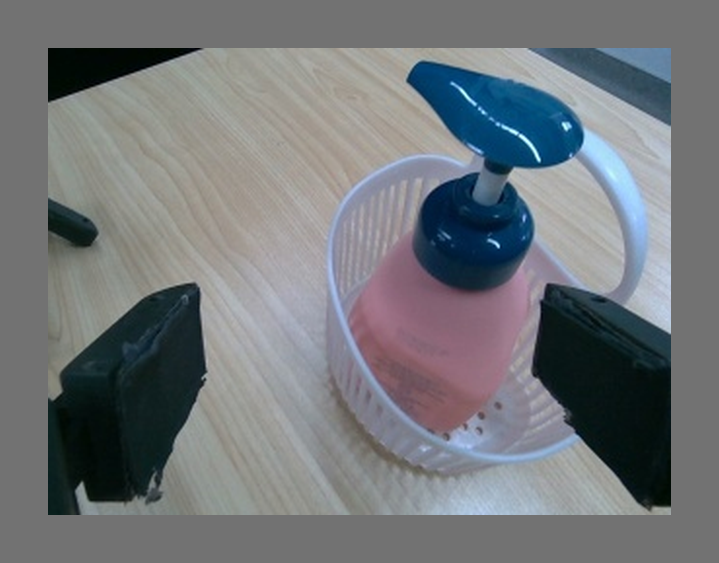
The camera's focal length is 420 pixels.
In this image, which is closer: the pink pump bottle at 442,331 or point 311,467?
the pink pump bottle at 442,331
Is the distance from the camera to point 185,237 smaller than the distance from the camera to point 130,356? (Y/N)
N
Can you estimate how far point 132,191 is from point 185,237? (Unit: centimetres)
approximately 7.1cm
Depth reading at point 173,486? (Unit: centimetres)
approximately 21.0cm
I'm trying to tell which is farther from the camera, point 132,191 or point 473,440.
point 132,191
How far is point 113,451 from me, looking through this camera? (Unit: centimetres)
approximately 6.2cm
